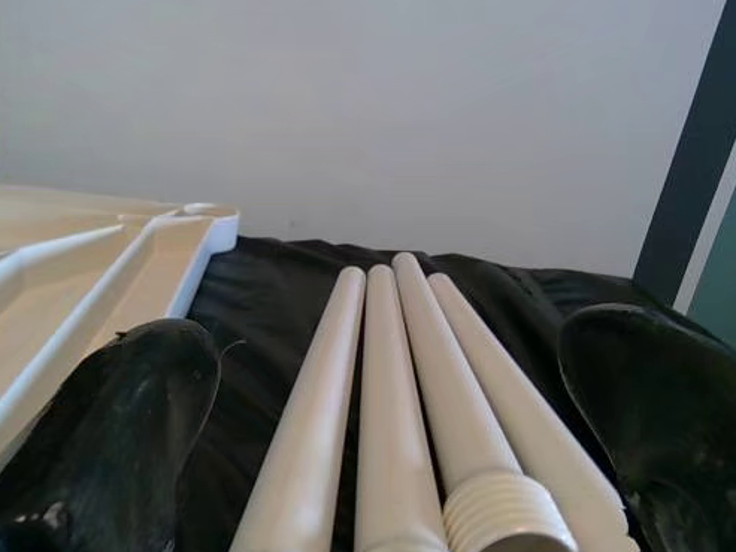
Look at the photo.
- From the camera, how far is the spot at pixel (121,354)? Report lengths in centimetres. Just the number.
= 7.7
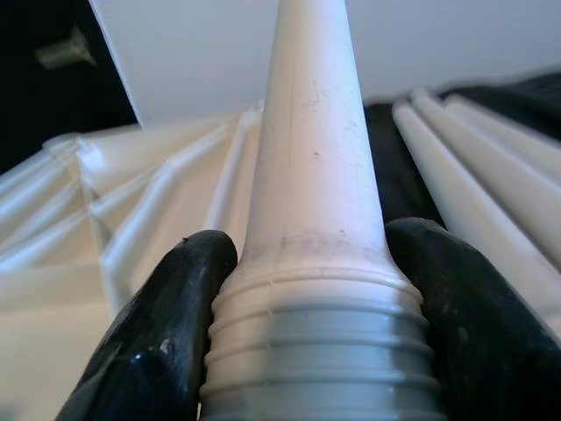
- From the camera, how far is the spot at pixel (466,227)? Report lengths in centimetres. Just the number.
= 19.0
